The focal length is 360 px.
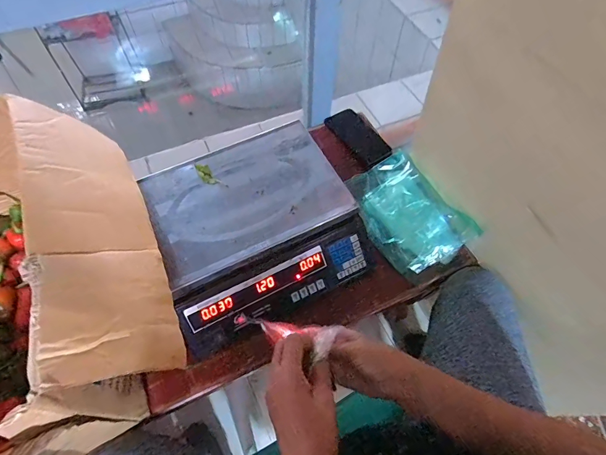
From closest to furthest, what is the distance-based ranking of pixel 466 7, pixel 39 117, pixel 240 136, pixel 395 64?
pixel 466 7 < pixel 39 117 < pixel 240 136 < pixel 395 64

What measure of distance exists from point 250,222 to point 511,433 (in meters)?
0.43

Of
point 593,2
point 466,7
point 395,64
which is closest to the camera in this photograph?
point 593,2

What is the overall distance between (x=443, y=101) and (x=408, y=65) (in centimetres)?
133.4

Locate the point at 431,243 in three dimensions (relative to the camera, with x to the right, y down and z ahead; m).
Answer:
(0.232, 0.029, 0.645)

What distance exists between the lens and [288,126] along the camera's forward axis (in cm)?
68.6

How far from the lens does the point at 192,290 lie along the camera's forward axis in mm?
545

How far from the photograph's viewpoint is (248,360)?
57.4 centimetres

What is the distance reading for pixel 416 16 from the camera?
1624 mm

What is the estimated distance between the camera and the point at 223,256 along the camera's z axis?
1.838ft

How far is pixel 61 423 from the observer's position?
1.196 ft

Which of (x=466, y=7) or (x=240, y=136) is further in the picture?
(x=240, y=136)

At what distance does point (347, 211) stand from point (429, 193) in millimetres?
210

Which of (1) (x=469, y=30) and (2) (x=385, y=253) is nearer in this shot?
(1) (x=469, y=30)

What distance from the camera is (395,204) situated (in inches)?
27.34

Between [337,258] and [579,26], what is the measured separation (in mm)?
418

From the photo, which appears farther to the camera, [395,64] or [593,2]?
[395,64]

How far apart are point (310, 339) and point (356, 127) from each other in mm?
560

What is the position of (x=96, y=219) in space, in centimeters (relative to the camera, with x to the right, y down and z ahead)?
(-26.6, -1.1, 46.3)

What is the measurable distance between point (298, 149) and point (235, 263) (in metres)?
0.23

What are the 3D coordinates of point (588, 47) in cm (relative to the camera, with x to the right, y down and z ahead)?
(27.5, -17.3, 34.3)

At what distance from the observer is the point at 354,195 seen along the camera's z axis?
739 mm

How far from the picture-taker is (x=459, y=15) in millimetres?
483
